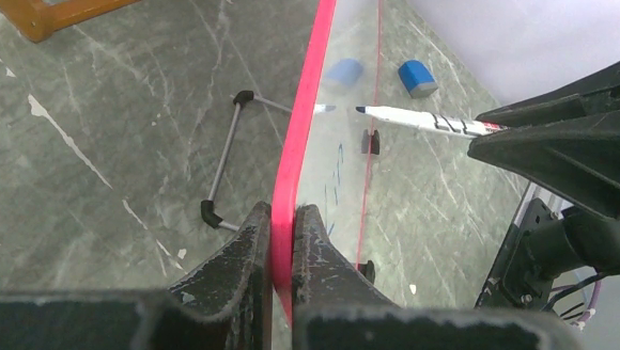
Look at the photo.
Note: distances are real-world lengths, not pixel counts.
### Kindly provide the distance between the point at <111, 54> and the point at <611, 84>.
About 15.4 inches.

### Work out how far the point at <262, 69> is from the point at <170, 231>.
~8.8 inches

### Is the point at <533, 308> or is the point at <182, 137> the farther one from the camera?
It would be the point at <533, 308>.

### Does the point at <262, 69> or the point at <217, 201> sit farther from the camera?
I think the point at <262, 69>.

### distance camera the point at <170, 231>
14.9 inches, roughly.

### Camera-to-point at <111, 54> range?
Somewhere near 16.6 inches.

